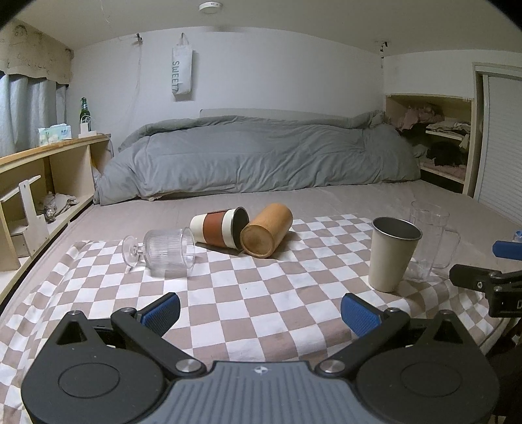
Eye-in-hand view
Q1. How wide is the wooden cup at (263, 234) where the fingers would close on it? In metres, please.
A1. 0.063

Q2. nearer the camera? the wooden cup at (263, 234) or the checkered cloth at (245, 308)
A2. checkered cloth

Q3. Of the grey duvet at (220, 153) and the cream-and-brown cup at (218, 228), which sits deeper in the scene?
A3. grey duvet

